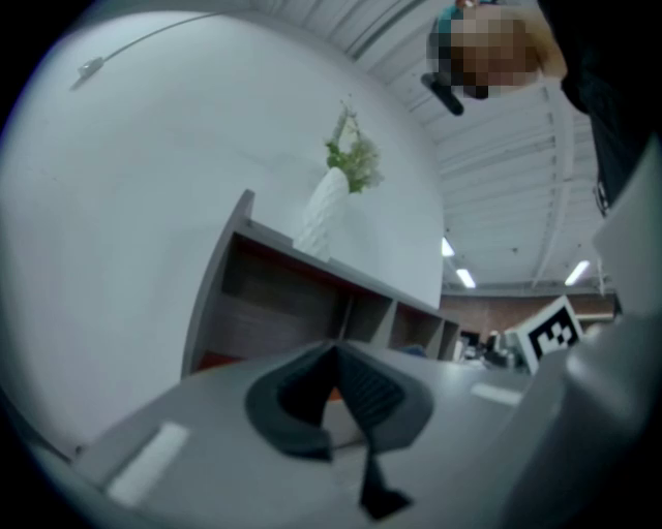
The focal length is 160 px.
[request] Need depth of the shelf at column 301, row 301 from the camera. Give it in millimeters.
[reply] 336 millimeters
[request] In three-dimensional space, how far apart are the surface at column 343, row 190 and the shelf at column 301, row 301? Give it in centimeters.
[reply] 24.4 centimeters
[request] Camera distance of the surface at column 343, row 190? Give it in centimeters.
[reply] 26.9 centimeters
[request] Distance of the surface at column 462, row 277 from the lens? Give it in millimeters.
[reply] 3087 millimeters
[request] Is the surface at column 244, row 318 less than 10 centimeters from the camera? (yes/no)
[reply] no
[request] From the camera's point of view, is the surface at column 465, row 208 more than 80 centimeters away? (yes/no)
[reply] yes
